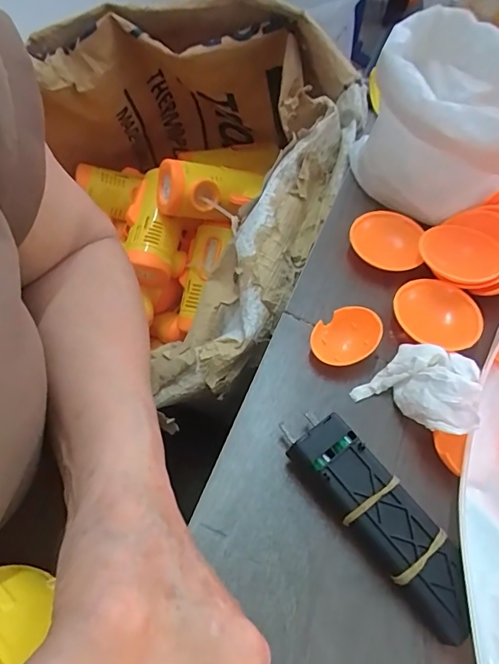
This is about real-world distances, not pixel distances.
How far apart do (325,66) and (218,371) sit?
1.054 feet

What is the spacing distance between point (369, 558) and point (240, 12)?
50.2 cm

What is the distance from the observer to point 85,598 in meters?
0.123

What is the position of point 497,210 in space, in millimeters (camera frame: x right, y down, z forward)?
(169, -82, 310)

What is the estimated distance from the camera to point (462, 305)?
0.293 m

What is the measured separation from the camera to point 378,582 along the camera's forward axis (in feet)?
0.702

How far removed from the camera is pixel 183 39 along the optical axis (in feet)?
1.536

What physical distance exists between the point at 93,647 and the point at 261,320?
0.753 ft

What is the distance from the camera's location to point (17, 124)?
0.669ft

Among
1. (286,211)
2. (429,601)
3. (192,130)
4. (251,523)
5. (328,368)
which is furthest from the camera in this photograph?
(192,130)

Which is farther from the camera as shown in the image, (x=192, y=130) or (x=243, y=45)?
(x=192, y=130)

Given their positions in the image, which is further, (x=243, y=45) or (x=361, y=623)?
(x=243, y=45)

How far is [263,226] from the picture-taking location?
34.7 cm

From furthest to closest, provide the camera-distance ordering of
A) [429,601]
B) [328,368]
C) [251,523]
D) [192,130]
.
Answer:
[192,130] → [328,368] → [251,523] → [429,601]

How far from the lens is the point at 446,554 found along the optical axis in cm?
20.5

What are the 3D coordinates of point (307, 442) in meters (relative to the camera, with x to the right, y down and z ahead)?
(0.029, 0.056, 0.228)

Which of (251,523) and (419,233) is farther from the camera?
(419,233)

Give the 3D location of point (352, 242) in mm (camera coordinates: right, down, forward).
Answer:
(72, -62, 319)

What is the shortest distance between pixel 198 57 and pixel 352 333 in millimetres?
354

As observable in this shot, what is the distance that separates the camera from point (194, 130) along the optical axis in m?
0.657

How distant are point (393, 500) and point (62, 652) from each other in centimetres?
15.4

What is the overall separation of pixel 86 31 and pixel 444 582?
56.6 centimetres

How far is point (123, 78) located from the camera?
0.520 m
